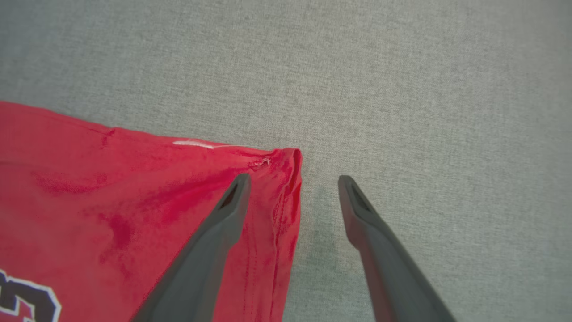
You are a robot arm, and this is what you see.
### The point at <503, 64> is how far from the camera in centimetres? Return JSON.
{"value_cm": 16.0}

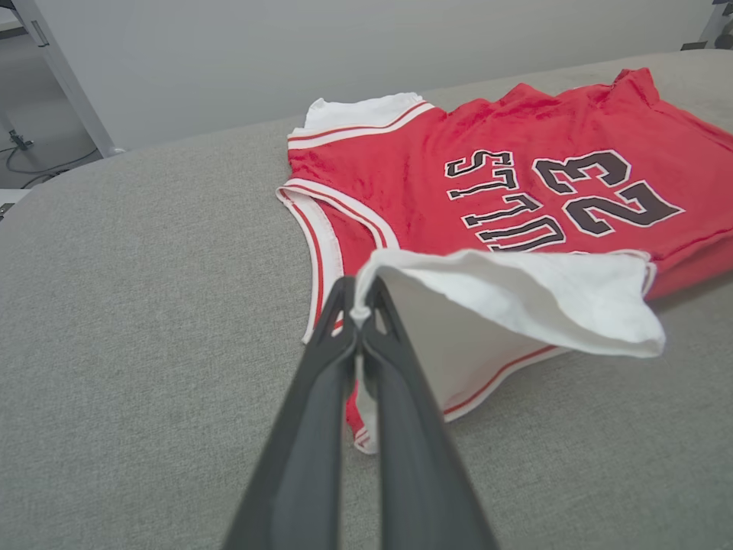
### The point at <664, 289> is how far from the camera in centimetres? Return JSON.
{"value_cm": 24.3}

